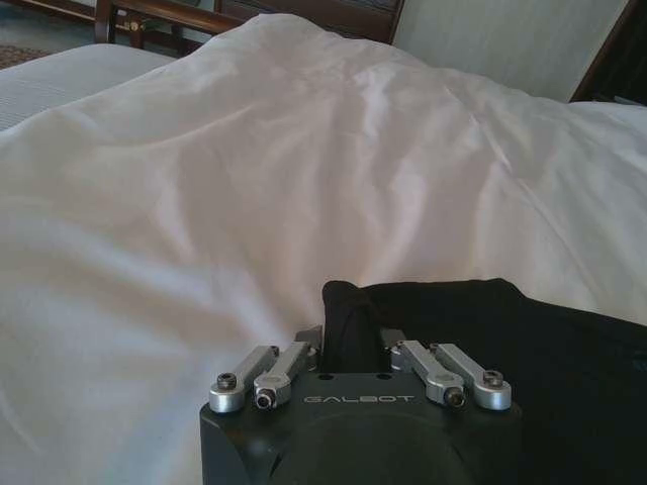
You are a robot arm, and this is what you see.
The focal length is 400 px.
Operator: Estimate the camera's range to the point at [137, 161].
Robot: 283 millimeters
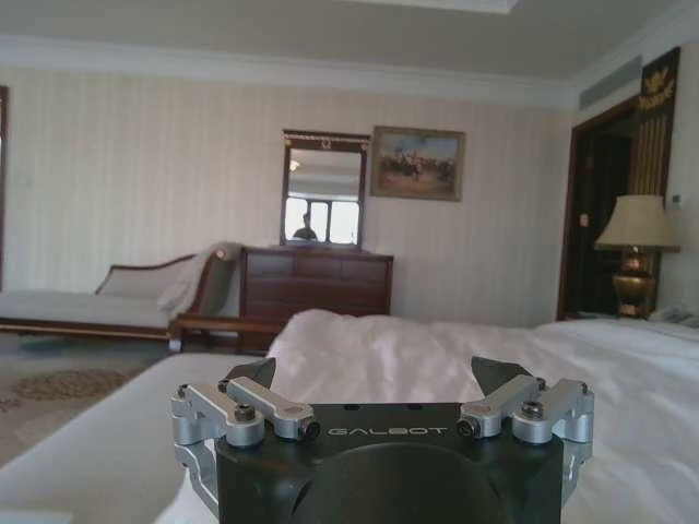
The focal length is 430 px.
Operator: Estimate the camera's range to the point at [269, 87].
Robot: 3701 millimeters
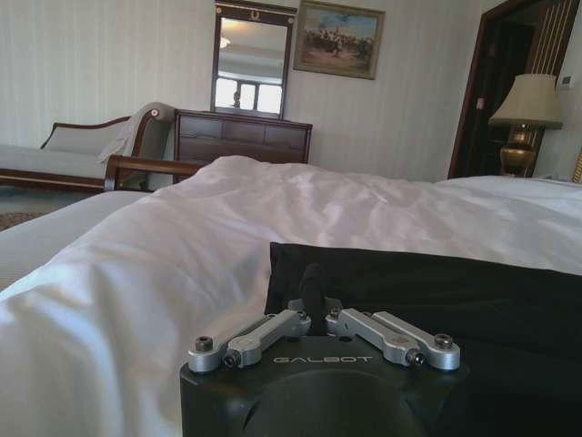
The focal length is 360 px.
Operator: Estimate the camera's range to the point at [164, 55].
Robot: 3303 millimeters
